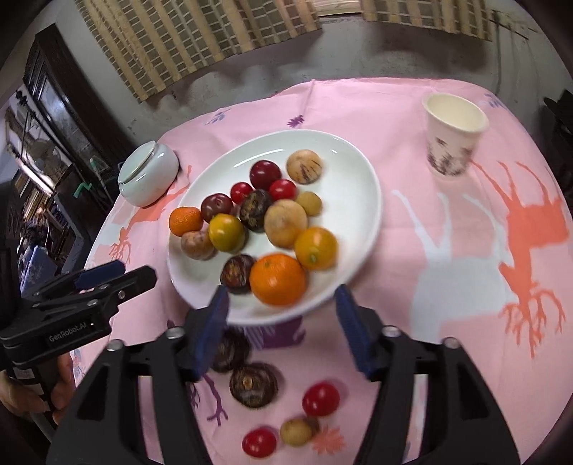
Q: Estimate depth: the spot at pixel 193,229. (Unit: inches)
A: 9.8 inches or so.
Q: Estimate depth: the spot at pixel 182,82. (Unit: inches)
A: 30.9 inches or so.
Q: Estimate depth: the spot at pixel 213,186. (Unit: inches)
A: 12.0 inches or so.
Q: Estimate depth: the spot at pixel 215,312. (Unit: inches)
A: 3.5 inches or so.
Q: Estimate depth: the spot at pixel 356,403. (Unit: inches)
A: 5.3 inches or so.
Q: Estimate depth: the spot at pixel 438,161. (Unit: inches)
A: 7.4 inches or so.
